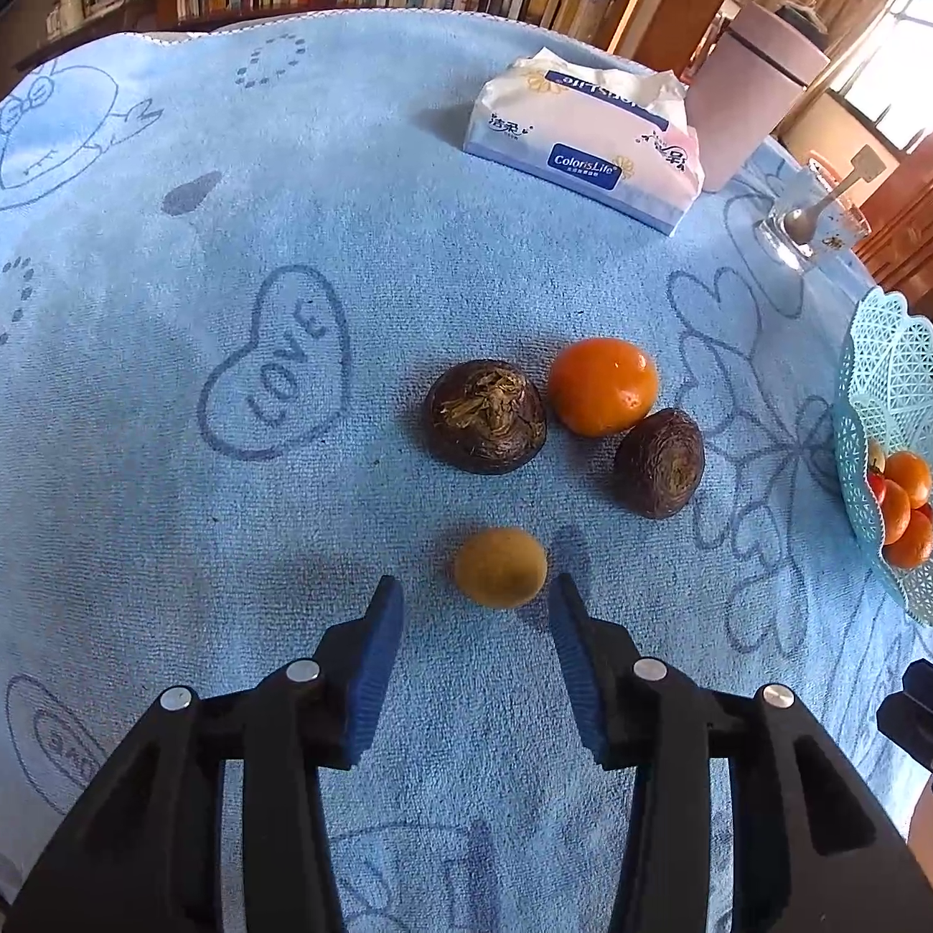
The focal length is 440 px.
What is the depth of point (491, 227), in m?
0.181
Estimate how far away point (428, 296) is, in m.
0.165
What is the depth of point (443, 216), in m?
0.177
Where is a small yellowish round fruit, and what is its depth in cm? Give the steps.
Location: (502, 565)
Opposite edges: (453, 568), (546, 568)
Size in the image = 546 - 453 = 93 px
Real size: about 2.8 cm
Depth = focal length * real size / size in the image = 440 * 2.8 / 93 = 13.2 cm
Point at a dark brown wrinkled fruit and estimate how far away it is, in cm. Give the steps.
Location: (486, 419)
Opposite edges: (427, 428), (543, 406)
Size in the image = sqrt((543 - 427)^2 + (428 - 406)^2) = 118 px
Real size: about 3.9 cm
Depth = focal length * real size / size in the image = 440 * 3.9 / 118 = 14.5 cm
